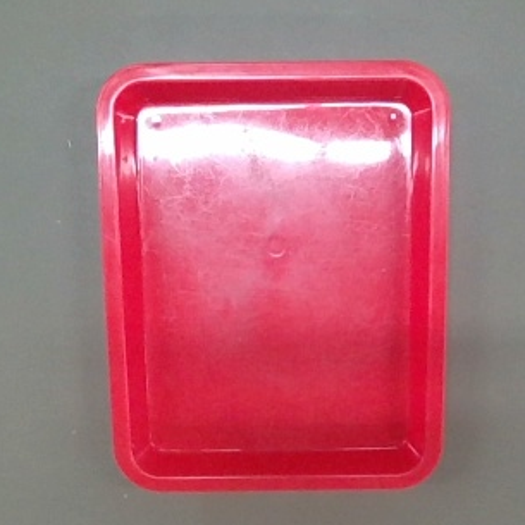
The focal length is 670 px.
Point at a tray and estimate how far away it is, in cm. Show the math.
Position in the image: (272, 195)
Edges: (272, 64), (272, 489)
Span in pixels = 489 - 64 = 425 px
True span ≈ 33.3 cm
Depth = focal length * true span / span in pixels = 670 * 33.3 / 425 = 52.5 cm
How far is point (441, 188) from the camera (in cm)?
51.4
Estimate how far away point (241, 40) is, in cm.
52.1
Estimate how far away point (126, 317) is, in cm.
52.6
